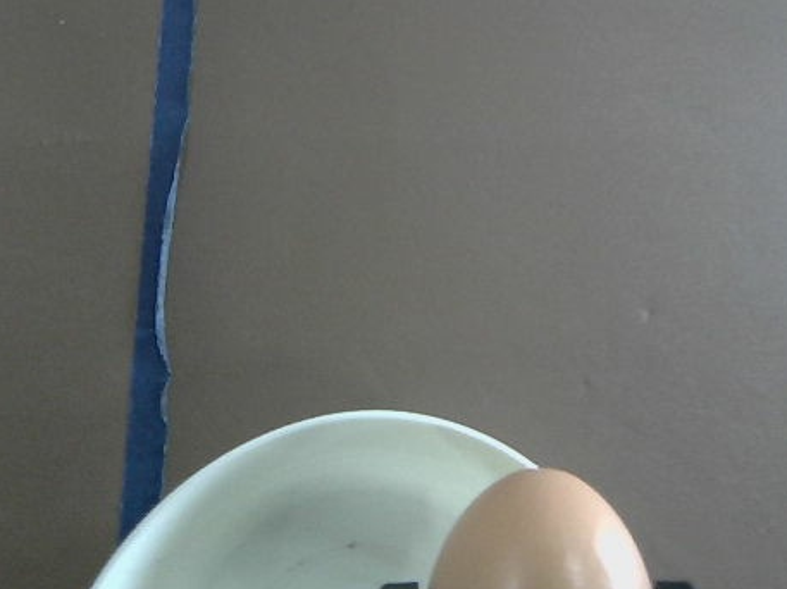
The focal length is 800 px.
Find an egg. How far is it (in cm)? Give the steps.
Pixel: (539, 539)
Opposite edges: (448, 536), (631, 536)
Apparent span = 631 - 448 = 183 px
True span ≈ 3.7 cm
Depth = focal length × true span / apparent span = 800 × 3.7 / 183 = 16.2 cm
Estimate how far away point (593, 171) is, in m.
0.26
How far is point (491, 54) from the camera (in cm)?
26.3
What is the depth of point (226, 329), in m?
0.22
